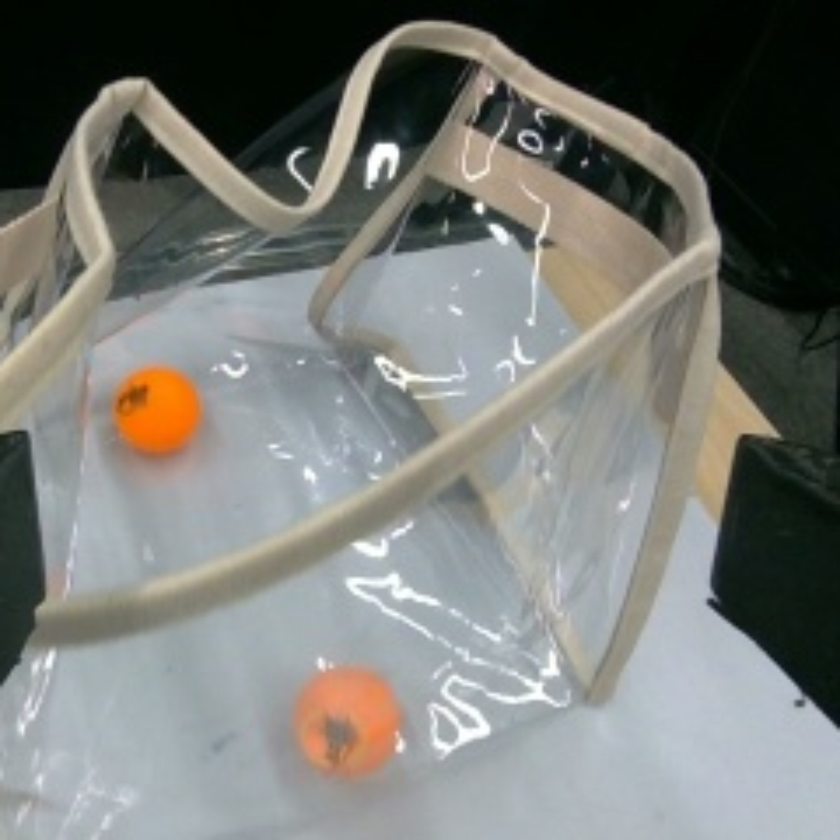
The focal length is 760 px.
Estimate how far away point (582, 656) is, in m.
0.33
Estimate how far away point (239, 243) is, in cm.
26.1
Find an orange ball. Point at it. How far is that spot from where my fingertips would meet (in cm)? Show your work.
Where the fingertips would meet: pixel (373, 463), depth: about 11.2 cm
Orange ball: pixel (159, 404), depth: about 35.0 cm
Forward = object depth - fingertip depth = 35.0 - 11.2 = 23.8 cm
Right of the fingertips: about -8.0 cm
Down from the fingertips: about -1.3 cm
Total distance = sqrt(forward^2 + right^2 + down^2) = sqrt(23.8^2 + (-8.0)^2 + (-1.3)^2) = 25.1 cm
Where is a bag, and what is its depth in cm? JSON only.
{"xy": [414, 285], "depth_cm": 45.5}
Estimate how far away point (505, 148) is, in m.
0.32
